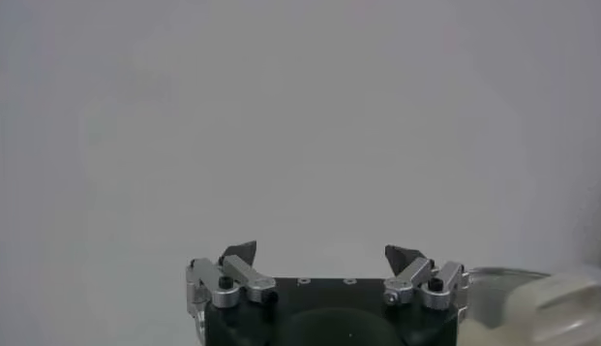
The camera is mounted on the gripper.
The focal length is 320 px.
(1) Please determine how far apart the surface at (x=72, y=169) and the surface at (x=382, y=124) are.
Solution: 47.5 cm
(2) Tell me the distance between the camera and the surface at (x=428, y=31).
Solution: 53.9 cm
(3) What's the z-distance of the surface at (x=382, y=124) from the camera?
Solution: 54.3 cm
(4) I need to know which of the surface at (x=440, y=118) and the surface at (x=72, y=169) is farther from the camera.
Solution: the surface at (x=440, y=118)
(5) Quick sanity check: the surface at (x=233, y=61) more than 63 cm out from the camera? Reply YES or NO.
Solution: NO
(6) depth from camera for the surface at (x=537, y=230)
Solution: 70.3 cm
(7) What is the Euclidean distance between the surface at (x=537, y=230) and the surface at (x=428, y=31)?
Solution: 51.3 cm
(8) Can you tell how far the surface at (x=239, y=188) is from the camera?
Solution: 50.6 cm
